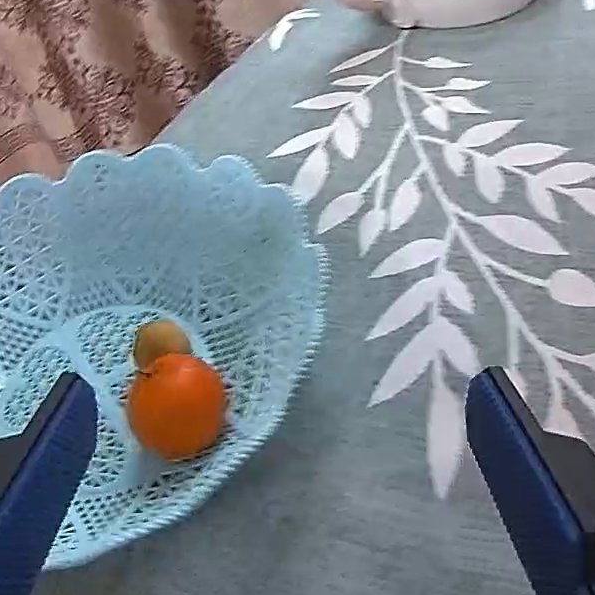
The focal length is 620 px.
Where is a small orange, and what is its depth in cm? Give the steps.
Position in the image: (173, 398)
Opposite edges: (147, 366), (207, 446)
Size in pixels = √((207 − 147)² + (446 − 366)²) = 100 px
Actual size ≈ 3.6 cm
Distance = focal length × actual size / size in pixels = 620 × 3.6 / 100 = 22.3 cm
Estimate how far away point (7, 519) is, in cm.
7.3
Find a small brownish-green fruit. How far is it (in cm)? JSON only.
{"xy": [156, 340], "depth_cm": 23.3}
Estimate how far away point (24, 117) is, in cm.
119.6
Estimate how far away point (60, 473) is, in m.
0.094
